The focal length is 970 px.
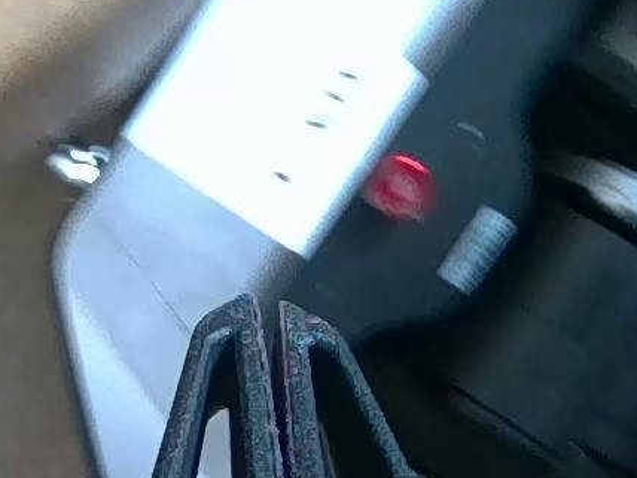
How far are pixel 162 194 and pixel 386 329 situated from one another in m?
0.134

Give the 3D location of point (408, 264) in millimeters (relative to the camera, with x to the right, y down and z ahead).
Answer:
(44, 14, 505)

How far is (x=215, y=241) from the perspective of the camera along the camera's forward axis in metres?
0.478

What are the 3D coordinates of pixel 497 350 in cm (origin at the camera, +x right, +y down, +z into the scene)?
(9.8, 6.3, 55.1)

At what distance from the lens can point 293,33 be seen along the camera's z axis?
47.8cm

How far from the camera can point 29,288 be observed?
717 mm

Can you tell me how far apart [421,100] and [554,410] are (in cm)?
19.1

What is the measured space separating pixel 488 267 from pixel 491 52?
0.359 feet

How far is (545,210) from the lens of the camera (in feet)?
1.824

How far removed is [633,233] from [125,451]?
1.033 feet

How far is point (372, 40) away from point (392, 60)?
0.013 metres

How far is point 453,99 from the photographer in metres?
0.504

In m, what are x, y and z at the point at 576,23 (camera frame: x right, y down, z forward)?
(0.127, -0.106, 0.525)

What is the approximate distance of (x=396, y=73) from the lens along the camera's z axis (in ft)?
1.618

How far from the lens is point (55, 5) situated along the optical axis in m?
0.120

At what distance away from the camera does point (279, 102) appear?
0.479m

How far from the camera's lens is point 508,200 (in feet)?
1.707
